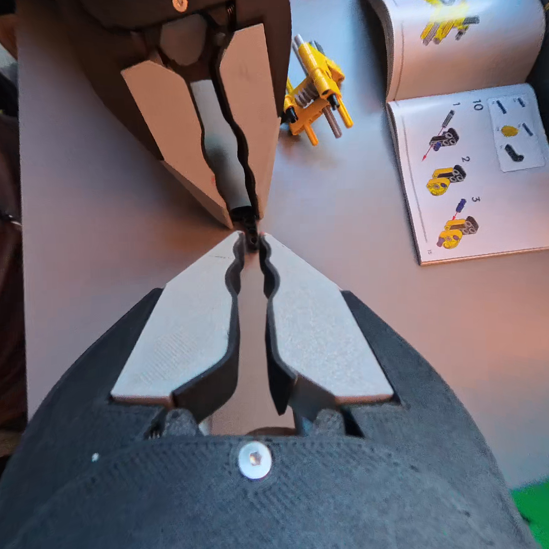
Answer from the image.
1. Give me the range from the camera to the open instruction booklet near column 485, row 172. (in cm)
20.6
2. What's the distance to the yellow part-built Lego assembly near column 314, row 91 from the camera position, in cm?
17.8
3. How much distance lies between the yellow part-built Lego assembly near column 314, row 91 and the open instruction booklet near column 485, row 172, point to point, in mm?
130
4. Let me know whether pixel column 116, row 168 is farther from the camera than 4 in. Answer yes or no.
Yes.
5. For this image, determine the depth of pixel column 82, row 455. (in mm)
53
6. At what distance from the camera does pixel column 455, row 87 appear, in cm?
21.0
